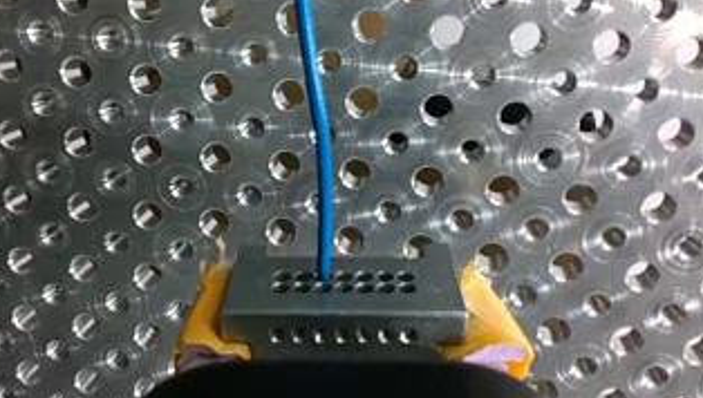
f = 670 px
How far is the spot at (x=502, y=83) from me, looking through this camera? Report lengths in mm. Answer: About 175 millimeters.
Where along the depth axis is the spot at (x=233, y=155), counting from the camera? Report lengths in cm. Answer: Its depth is about 18.8 centimeters.
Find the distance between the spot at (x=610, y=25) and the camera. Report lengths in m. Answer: 0.168 meters from the camera.
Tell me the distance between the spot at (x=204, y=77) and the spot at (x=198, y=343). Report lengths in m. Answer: My estimate is 0.091 meters.
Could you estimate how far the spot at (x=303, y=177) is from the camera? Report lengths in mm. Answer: I'd estimate 188 millimeters.
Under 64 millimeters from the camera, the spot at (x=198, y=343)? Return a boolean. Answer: false
